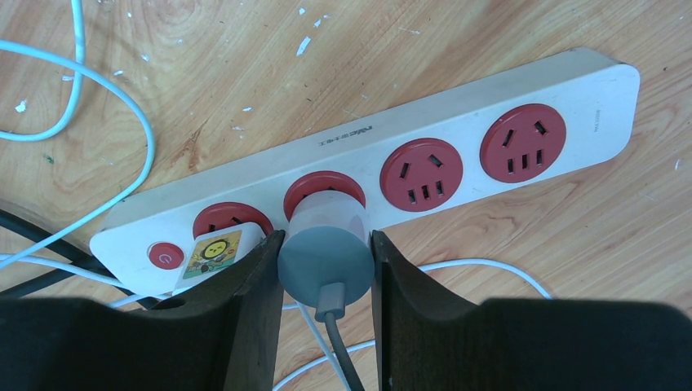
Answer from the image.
How long would a straight line from the round grey plug at pixel (325, 265) to the yellow sticker at pixel (214, 252) be? Reply in plain English. -> The distance of the round grey plug at pixel (325, 265) from the yellow sticker at pixel (214, 252) is about 5.1 centimeters.
How long would a straight line from the spot at (419, 89) to the red switch at pixel (163, 257) be? Reply in plain English. -> The distance of the spot at (419, 89) from the red switch at pixel (163, 257) is about 14.3 centimeters.
How long would a straight line from the spot at (457, 253) to the white power strip at pixel (505, 90) be? Reply in plain English. -> The distance of the spot at (457, 253) from the white power strip at pixel (505, 90) is about 11.2 centimeters.
